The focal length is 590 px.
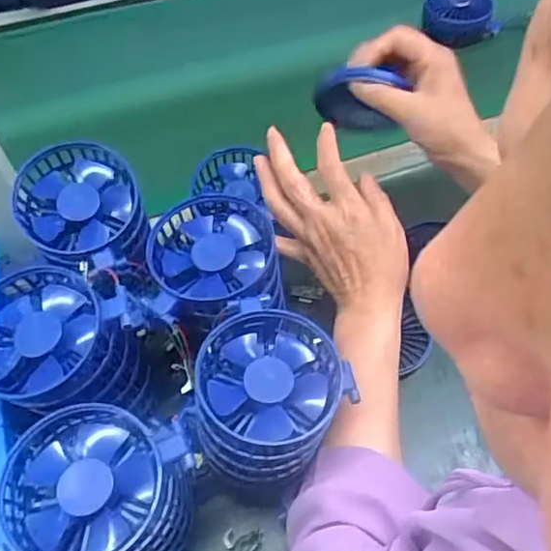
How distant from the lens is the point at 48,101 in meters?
0.72

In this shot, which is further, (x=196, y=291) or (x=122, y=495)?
(x=196, y=291)

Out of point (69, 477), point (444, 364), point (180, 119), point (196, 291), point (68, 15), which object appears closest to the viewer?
point (69, 477)

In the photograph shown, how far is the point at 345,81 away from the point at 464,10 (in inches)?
14.68

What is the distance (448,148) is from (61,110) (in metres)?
0.47

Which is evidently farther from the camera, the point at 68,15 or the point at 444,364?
the point at 68,15

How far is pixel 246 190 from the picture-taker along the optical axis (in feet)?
1.74

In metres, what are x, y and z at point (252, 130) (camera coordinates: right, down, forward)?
(-0.029, -0.185, 0.758)

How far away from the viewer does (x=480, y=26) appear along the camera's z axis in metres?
0.75

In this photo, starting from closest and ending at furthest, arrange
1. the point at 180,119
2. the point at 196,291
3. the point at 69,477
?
1. the point at 69,477
2. the point at 196,291
3. the point at 180,119

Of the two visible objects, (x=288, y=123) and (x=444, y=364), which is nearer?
(x=444, y=364)

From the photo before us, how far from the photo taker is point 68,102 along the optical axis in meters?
0.72

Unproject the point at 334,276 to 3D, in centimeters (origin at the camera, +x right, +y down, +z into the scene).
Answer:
(4.8, 0.1, 47.2)

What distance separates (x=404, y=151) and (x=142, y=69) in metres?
0.34

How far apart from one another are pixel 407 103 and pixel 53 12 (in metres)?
0.57

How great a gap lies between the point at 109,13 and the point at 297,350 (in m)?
0.63

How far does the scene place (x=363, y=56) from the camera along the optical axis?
0.49m

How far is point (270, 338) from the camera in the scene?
0.39 meters

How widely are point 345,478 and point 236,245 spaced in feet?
0.60

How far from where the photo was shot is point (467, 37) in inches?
29.44

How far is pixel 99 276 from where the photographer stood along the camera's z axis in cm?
42.1

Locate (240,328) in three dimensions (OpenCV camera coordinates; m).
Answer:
(-0.023, 0.035, 0.386)

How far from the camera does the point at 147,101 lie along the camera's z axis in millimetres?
724
